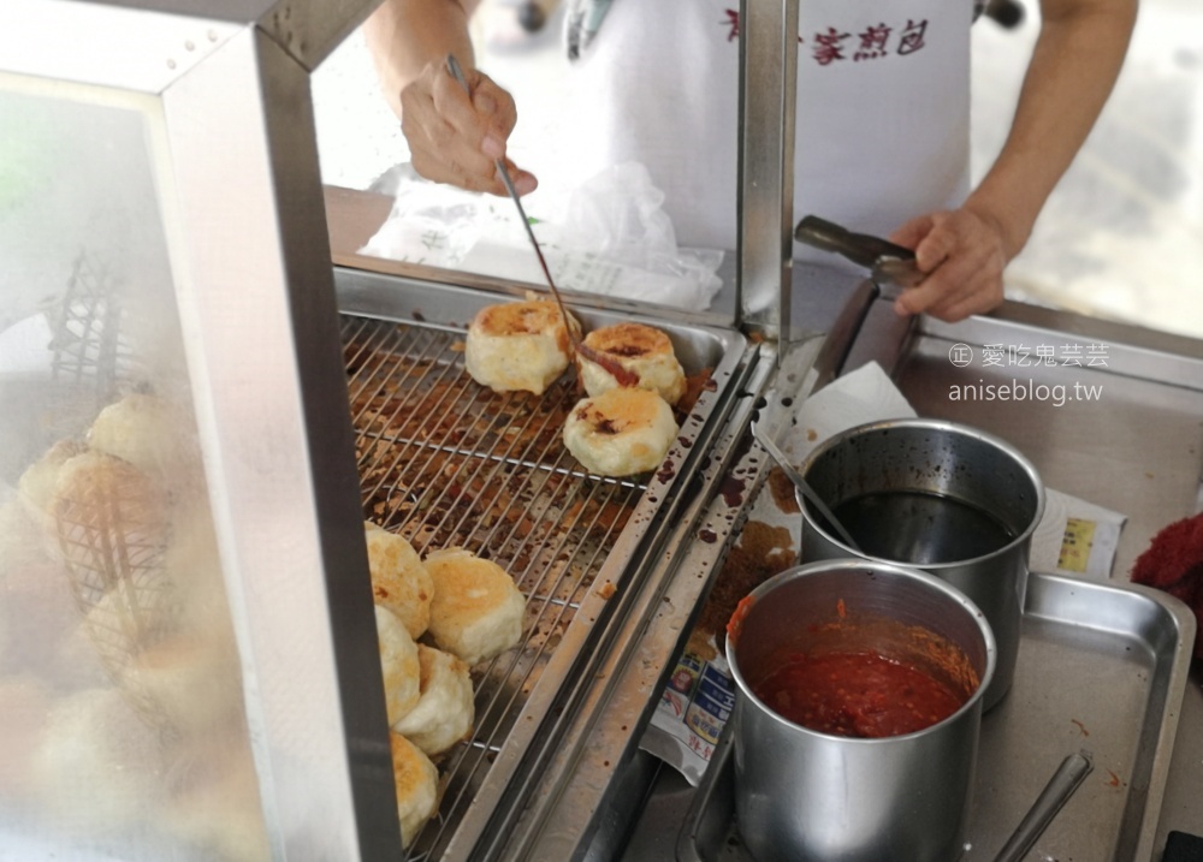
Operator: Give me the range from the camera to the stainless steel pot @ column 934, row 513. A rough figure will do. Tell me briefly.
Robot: The stainless steel pot @ column 934, row 513 appears at a camera distance of 114 centimetres.
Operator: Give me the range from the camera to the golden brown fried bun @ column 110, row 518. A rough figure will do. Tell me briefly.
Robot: The golden brown fried bun @ column 110, row 518 appears at a camera distance of 81 centimetres.
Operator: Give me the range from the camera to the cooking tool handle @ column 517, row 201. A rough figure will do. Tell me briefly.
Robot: The cooking tool handle @ column 517, row 201 appears at a camera distance of 115 centimetres.
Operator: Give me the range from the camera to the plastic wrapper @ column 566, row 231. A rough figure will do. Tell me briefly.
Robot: The plastic wrapper @ column 566, row 231 appears at a camera distance of 148 centimetres.
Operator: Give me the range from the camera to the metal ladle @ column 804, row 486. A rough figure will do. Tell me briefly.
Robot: The metal ladle @ column 804, row 486 appears at a camera distance of 108 centimetres.
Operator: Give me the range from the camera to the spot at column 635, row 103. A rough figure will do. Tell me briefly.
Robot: The spot at column 635, row 103 appears at a camera distance of 160 centimetres.
